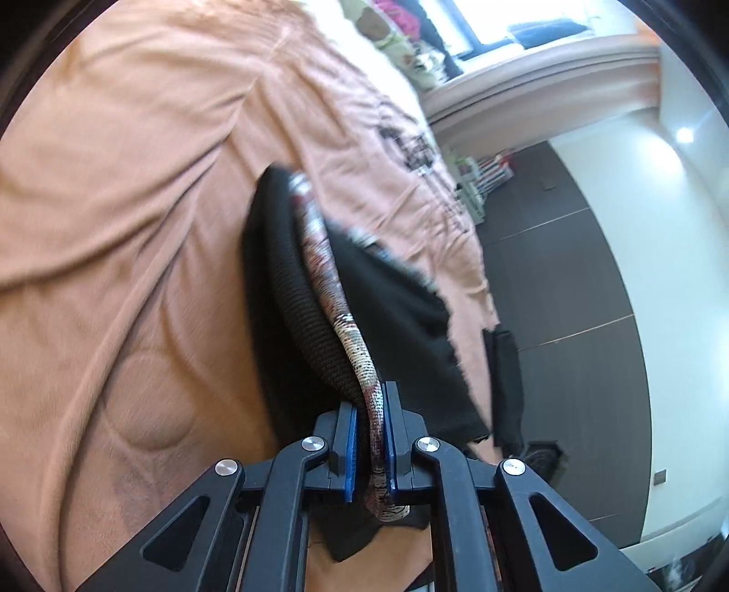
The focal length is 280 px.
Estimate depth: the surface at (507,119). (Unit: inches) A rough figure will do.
Maybe 48 inches.
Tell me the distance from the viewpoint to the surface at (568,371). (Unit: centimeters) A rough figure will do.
121 centimeters or so.
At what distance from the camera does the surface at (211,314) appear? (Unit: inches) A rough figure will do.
Around 6 inches.
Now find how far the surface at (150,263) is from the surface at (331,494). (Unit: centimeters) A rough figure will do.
About 16 centimeters apart.
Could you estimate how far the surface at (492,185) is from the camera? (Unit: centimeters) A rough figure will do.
154 centimeters, roughly.
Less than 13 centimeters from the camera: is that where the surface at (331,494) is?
Yes.
